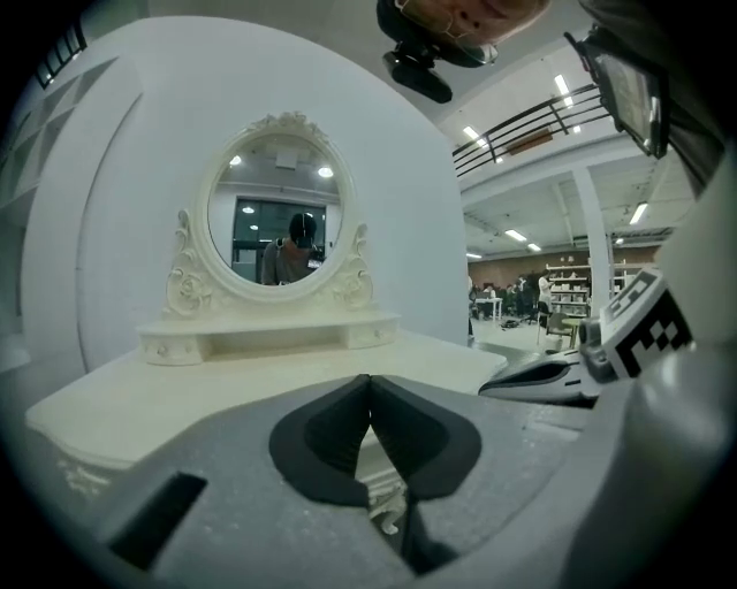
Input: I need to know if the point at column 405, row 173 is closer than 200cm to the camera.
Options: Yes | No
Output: Yes
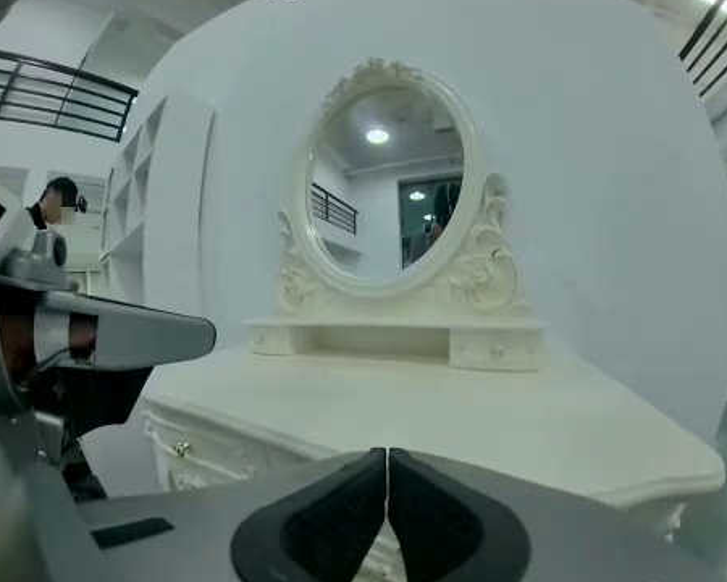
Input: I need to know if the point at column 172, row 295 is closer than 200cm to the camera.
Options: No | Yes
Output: Yes
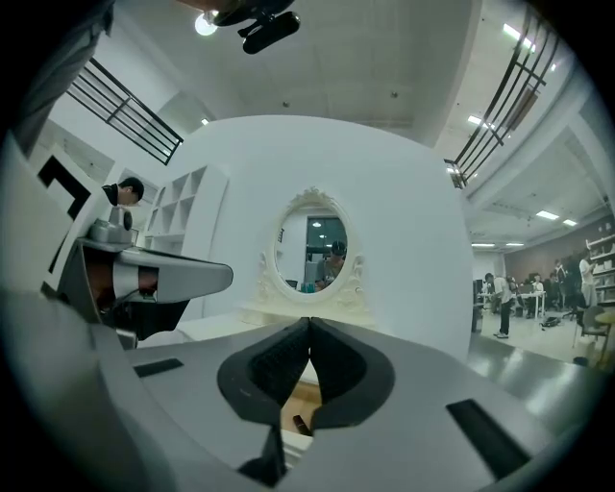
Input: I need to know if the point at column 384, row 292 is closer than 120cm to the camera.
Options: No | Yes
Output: Yes
